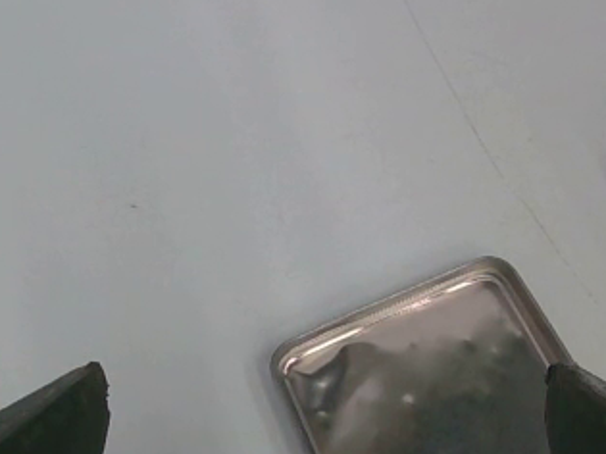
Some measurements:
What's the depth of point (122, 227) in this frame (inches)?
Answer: approximately 14 in
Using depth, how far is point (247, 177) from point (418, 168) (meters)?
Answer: approximately 0.08 m
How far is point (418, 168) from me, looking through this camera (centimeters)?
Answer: approximately 37 cm
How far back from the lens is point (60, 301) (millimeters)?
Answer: approximately 353 mm
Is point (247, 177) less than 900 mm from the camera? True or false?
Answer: true
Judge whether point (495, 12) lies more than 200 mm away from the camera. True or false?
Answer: true
